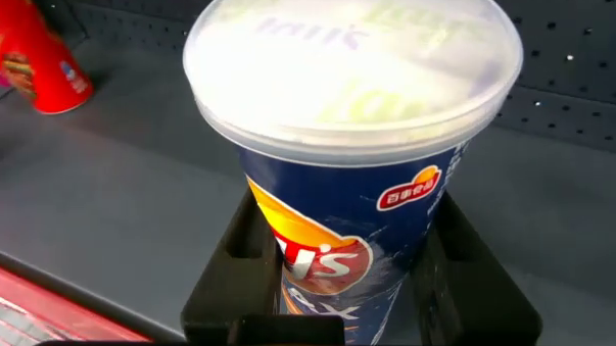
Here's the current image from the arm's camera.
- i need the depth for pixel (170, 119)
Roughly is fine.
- Pixel (170, 119) sits 37 centimetres from the camera.
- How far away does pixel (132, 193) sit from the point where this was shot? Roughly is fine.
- Along the camera's viewing axis, pixel (132, 193) is 31 centimetres out.
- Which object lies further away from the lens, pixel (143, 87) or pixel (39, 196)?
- Seen from the camera, of pixel (143, 87) and pixel (39, 196) the further one is pixel (143, 87).
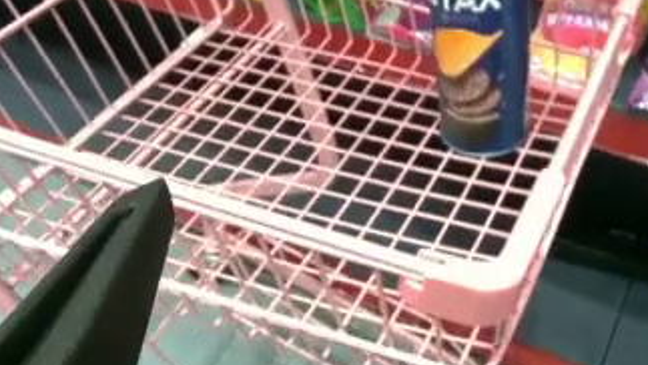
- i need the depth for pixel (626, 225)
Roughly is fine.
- Pixel (626, 225) sits 95 centimetres from the camera.
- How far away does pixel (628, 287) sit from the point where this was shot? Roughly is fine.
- Along the camera's viewing axis, pixel (628, 287) is 94 centimetres out.
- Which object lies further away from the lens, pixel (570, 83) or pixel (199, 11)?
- Seen from the camera, of pixel (570, 83) and pixel (199, 11) the further one is pixel (199, 11).
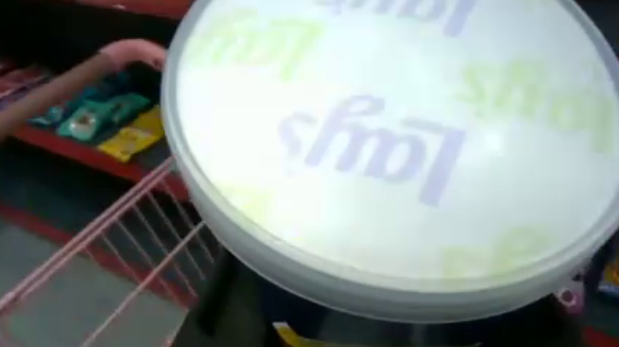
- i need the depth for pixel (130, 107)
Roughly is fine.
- Pixel (130, 107) sits 122 centimetres from the camera.
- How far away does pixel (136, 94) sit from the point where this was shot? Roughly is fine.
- Along the camera's viewing axis, pixel (136, 94) is 126 centimetres out.
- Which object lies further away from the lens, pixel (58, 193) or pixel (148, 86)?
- Seen from the camera, of pixel (58, 193) and pixel (148, 86) the further one is pixel (58, 193).
